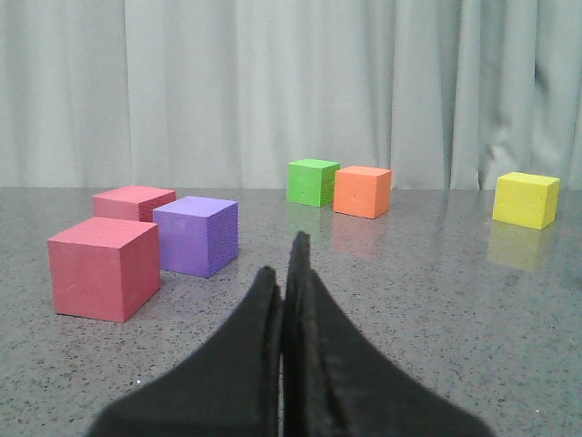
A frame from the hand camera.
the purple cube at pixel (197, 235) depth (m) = 0.41
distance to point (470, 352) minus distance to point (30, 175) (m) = -0.45
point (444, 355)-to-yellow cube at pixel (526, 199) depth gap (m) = 0.28
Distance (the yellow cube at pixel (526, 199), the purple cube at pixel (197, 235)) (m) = 0.43
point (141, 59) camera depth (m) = 0.71
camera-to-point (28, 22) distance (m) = 0.71
